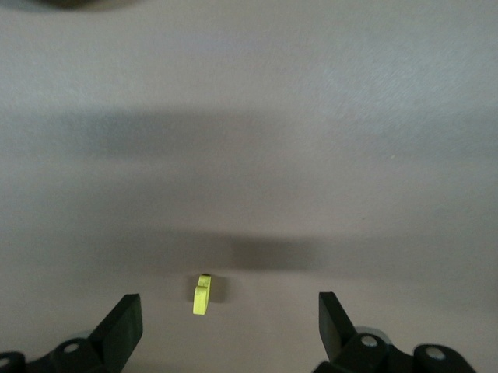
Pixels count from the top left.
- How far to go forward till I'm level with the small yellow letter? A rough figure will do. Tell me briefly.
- Estimated 4 cm.
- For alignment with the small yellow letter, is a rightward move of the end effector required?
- nope
